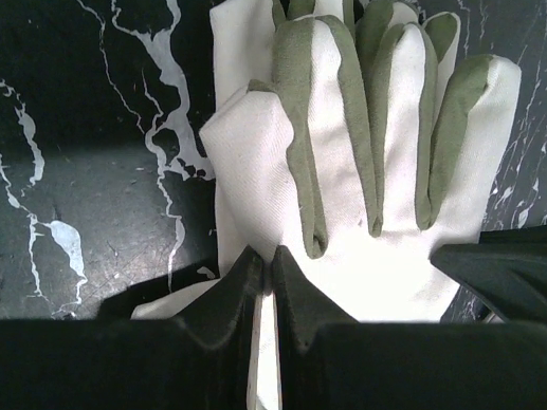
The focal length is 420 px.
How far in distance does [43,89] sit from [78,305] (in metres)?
0.089

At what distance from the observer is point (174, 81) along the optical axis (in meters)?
0.155

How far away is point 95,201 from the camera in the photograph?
0.157 meters

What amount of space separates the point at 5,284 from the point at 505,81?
211mm

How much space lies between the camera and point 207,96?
0.164 meters

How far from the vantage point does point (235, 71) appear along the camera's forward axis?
138mm

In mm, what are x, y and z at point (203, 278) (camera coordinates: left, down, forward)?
(34, 35, 199)

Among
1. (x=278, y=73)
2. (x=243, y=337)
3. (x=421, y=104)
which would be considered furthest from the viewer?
(x=421, y=104)

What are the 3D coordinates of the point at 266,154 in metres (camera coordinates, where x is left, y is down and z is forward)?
(0.002, -0.016, 0.131)

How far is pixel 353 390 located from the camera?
0.031m

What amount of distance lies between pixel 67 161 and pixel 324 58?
0.317 ft

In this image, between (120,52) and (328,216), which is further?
(328,216)

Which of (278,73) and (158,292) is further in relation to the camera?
(158,292)

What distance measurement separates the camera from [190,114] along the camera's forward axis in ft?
0.536

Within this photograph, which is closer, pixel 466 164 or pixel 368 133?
pixel 368 133

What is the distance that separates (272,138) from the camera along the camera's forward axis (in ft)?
0.425

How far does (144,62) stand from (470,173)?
0.147 metres

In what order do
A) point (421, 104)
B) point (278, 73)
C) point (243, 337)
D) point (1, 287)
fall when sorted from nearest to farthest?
point (243, 337) → point (278, 73) → point (1, 287) → point (421, 104)

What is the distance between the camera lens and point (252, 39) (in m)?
0.136

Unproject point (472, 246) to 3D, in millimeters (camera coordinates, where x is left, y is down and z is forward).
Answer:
(-99, 21, 207)

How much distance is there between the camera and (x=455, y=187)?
0.195 m

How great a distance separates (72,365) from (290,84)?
11.4 cm

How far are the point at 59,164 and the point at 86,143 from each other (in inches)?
0.46
